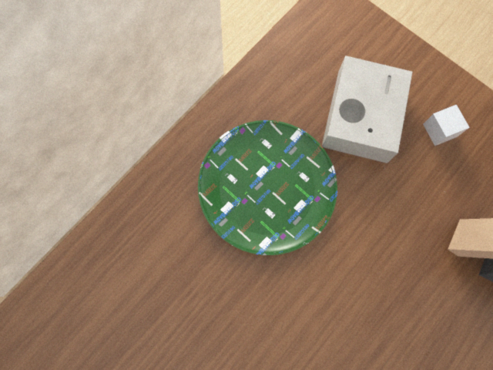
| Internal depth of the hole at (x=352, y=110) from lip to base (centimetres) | 2.5 |
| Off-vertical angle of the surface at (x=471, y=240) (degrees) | 19 |
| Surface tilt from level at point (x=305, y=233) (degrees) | 22 |
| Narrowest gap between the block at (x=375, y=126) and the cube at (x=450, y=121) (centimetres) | 5.0 |
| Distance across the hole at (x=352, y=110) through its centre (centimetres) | 4.4 |
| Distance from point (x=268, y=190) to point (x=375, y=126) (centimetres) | 20.8 |
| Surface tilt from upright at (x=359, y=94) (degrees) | 90 |
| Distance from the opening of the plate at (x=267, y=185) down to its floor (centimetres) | 1.5 |
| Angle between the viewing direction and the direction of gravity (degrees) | 15 |
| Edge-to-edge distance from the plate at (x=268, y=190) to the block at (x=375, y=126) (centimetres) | 0.5 |
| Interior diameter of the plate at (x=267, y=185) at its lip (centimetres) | 22.9 |
